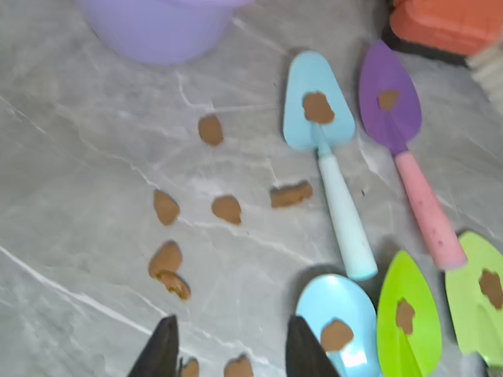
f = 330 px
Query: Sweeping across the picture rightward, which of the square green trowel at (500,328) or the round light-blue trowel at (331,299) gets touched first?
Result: the round light-blue trowel
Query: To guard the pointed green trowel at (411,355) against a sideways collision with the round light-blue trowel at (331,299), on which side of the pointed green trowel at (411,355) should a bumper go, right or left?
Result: left
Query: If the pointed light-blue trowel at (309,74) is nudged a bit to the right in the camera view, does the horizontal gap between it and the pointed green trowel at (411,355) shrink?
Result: yes
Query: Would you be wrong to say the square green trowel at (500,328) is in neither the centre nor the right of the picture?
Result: yes
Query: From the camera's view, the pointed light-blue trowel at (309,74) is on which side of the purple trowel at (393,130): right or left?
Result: left
